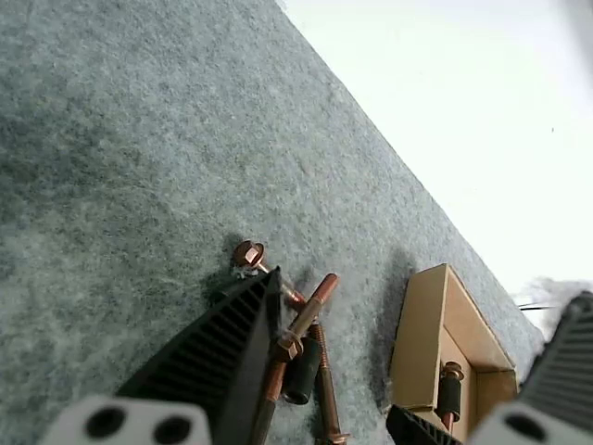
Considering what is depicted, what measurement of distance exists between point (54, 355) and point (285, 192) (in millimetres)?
184

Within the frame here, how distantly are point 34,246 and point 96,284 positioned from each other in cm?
2.7

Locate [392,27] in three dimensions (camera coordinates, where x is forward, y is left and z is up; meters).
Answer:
(0.407, -0.094, 0.190)

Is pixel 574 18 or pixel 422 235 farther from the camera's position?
pixel 422 235

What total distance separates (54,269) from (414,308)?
288mm

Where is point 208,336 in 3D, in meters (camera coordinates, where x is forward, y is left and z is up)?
(0.100, 0.020, -0.027)

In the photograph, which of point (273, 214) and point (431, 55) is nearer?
point (273, 214)

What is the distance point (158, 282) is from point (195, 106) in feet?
0.39

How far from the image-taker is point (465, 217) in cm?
57.7

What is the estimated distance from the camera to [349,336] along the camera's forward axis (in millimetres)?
297

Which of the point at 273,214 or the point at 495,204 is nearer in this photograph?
the point at 273,214

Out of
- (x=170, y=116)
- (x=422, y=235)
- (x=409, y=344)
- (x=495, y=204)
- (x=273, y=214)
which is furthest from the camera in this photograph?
(x=495, y=204)

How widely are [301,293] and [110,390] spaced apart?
0.444 ft

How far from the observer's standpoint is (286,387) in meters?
0.22

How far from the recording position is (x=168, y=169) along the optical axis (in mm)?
225

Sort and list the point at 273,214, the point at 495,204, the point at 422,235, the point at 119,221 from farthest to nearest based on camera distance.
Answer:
1. the point at 495,204
2. the point at 422,235
3. the point at 273,214
4. the point at 119,221

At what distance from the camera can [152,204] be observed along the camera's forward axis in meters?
0.21

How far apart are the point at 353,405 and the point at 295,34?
33.3cm

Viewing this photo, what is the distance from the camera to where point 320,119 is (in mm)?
385

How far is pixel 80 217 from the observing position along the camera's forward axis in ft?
0.58

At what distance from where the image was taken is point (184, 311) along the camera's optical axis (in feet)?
0.66

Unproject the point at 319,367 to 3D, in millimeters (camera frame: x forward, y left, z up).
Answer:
(249, -14, -85)

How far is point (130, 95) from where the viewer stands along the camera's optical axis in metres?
0.22
